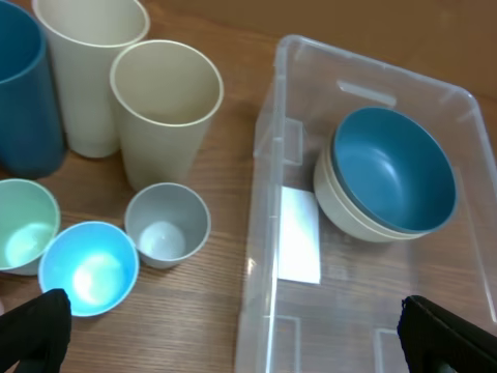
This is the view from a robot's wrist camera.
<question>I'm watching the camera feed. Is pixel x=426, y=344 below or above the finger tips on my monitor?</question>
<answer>Below.</answer>
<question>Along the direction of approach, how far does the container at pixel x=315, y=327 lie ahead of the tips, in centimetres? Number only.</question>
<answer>20.7</answer>
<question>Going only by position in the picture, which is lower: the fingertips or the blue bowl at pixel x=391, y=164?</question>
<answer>The fingertips.</answer>
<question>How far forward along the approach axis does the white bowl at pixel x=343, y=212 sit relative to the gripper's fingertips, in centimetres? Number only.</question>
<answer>26.9</answer>
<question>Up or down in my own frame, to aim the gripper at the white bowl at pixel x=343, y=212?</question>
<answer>down</answer>
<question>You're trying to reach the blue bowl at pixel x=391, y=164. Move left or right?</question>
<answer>right</answer>
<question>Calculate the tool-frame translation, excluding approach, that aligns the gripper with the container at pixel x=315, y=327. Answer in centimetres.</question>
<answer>right 9.0, then down 24.5</answer>
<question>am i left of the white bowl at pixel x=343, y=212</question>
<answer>Yes.</answer>
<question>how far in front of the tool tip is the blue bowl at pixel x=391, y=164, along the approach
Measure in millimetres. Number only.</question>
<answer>367</answer>
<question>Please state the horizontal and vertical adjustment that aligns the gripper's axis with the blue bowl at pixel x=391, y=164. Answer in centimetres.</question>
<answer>right 21.6, then down 10.6</answer>
